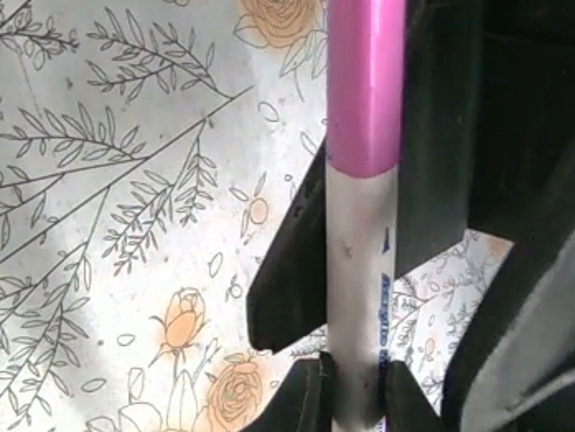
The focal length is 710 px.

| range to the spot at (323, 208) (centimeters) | 13.1 |
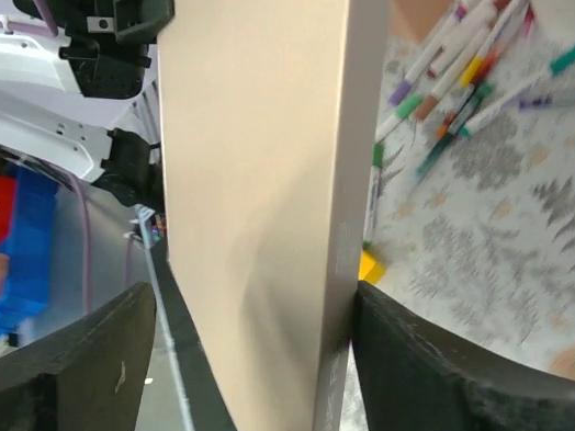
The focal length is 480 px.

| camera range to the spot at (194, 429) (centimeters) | 55.6 |
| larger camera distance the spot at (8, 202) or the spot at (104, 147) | spot at (8, 202) |
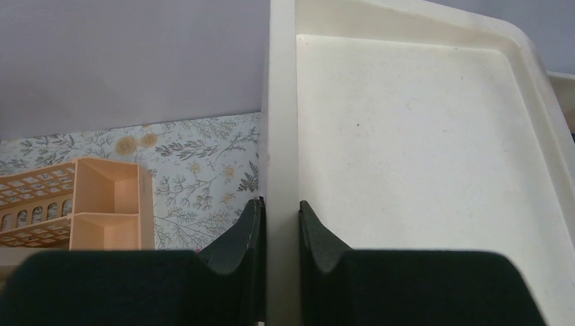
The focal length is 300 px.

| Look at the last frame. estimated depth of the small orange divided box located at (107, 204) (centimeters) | 44.9 |
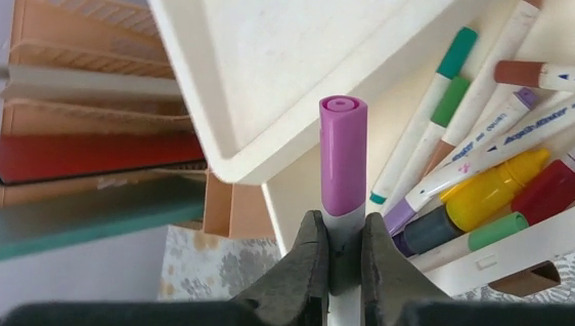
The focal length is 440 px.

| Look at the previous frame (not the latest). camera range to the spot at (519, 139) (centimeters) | 19.3 |
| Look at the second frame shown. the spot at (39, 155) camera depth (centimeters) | 57.5 |
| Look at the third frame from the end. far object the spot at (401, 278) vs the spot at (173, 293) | spot at (173, 293) |
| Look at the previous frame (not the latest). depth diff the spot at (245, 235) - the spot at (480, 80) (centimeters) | -11.4 |
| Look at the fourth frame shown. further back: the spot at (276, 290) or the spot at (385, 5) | spot at (385, 5) |
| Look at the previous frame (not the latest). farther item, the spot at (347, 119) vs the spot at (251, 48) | spot at (251, 48) |
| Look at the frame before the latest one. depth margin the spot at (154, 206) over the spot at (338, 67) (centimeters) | 27.4 |
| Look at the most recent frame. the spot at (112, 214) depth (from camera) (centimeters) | 57.8 |
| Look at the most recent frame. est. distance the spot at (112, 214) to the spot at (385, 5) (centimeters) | 47.3 |
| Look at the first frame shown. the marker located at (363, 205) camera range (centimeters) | 12.2 |
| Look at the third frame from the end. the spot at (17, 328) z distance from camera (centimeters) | 89.7 |
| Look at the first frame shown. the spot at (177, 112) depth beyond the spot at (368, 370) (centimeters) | 8.1 |
